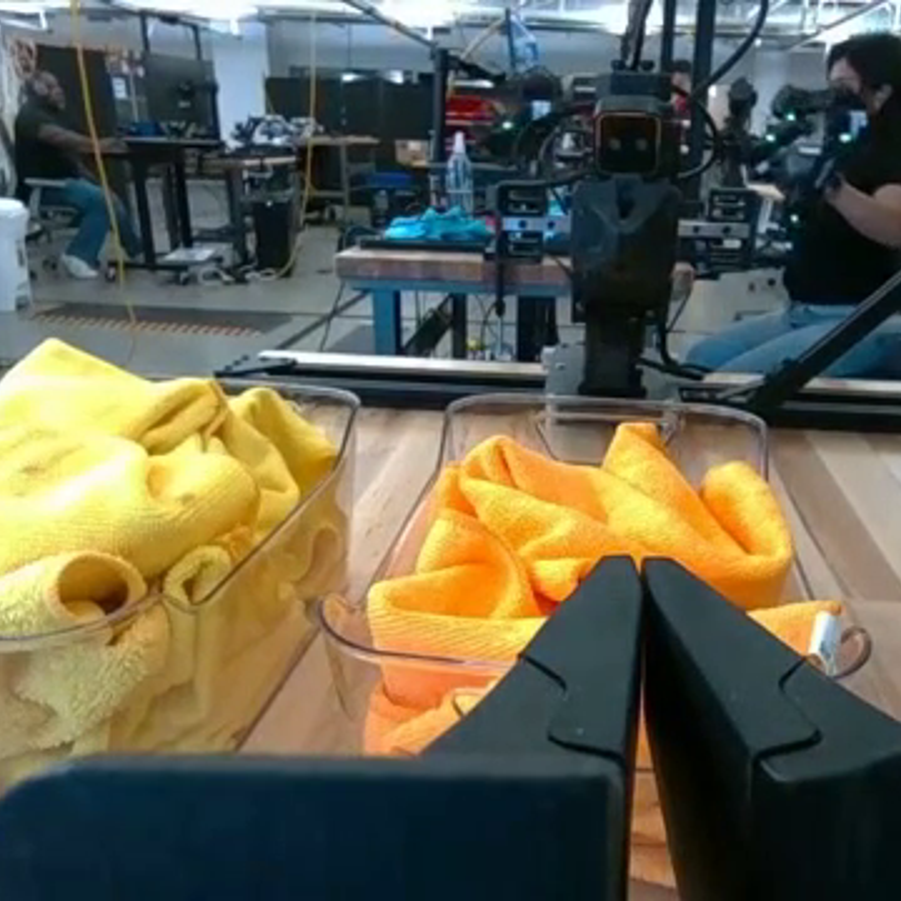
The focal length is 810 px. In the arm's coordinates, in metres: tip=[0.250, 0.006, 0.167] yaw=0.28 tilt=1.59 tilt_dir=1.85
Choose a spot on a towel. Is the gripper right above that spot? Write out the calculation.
Towel: at (46, 529)
Where the gripper would land: below the picture
Error right in the picture ≈ -0.182 m
Error up in the picture ≈ 0.143 m
Picture right, in the arm's axes = (cos(yaw), sin(yaw)) = (cos(0.28), sin(0.28)) = (0.961, 0.276)
Picture up, in the arm's axes = (-sin(yaw), cos(yaw)) = (-0.276, 0.961)
Move = error right × picture right + error up × picture up = -0.182 × (0.961, 0.276) + 0.143 × (-0.276, 0.961) = (-0.214, 0.087) m
Goal = tip + move = (0.250, 0.006) + (-0.214, 0.087) = (0.036, 0.093) m
Length of the move = √((-0.214)² + 0.087²) = 0.231 m
Lined up (within 0.02 m)? 0.231 ≥ 0.02, so no
